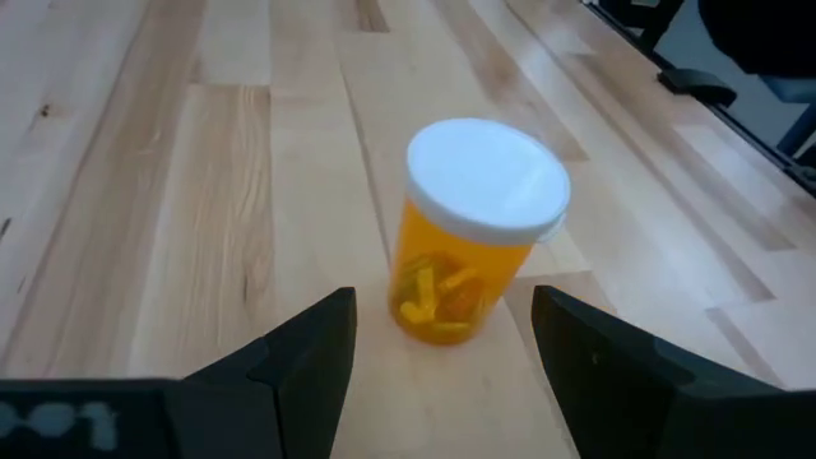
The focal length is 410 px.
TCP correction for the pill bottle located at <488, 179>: Right by 0.010m, up by 0.033m.
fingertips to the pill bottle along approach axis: 0.008m.
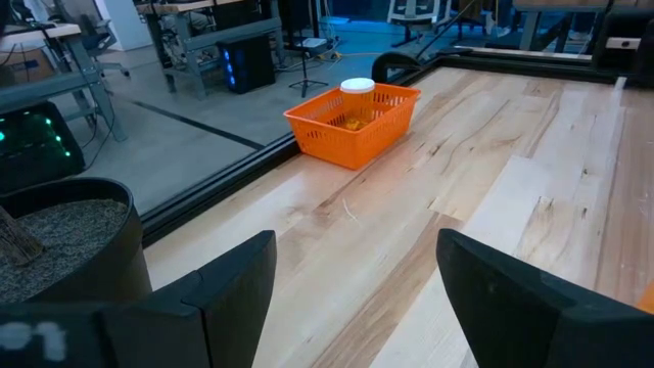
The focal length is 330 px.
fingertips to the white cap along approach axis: 0.349m.
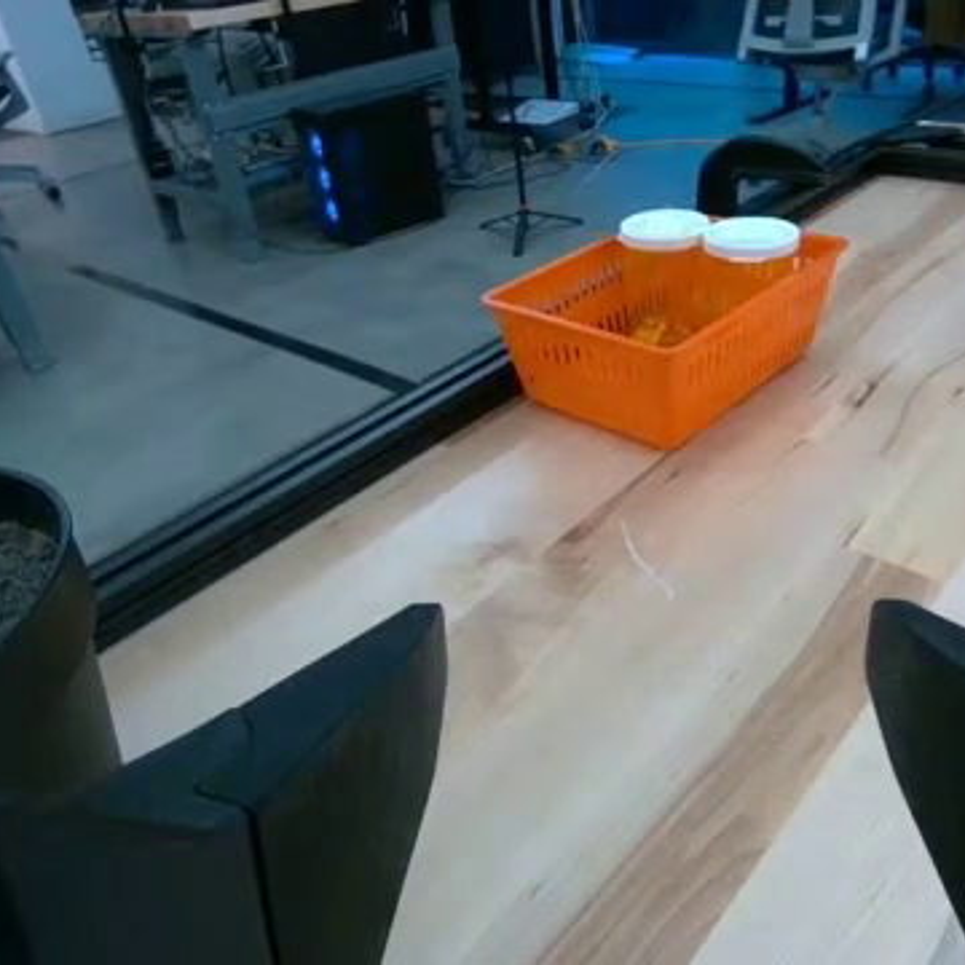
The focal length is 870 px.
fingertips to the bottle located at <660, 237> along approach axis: 0.342m.
